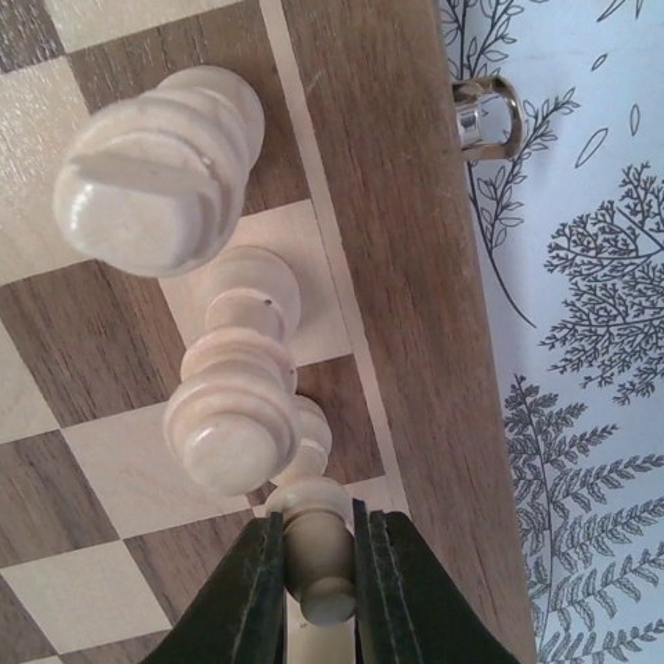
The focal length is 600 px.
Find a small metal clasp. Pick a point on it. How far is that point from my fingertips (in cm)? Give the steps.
Where the fingertips would meet: at (329, 548), depth ≈ 9.5 cm
Small metal clasp: at (472, 90), depth ≈ 10.4 cm
Ahead = object depth - fingertip depth = 10.4 - 9.5 = 0.9 cm
Right of the fingertips ≈ 2.5 cm
Down from the fingertips ≈ -7.7 cm
Straight-line distance = √(ahead² + right² + down²) = √(0.9² + 2.5² + (-7.7)²) = 8.1 cm
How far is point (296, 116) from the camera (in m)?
0.093
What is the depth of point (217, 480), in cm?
6.4
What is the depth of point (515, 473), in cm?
16.0
